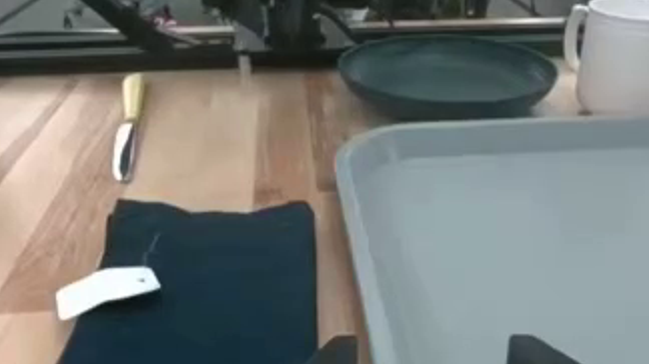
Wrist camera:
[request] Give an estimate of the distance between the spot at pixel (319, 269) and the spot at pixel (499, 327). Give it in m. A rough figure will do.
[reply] 0.11 m
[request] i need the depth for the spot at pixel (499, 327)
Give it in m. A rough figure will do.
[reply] 0.31 m
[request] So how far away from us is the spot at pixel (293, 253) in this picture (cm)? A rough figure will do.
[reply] 37 cm
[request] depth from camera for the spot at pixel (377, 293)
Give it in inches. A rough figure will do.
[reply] 12 in
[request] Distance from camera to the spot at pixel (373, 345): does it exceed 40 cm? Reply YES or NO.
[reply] NO
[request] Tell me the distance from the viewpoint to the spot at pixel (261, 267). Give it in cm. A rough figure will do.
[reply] 36 cm
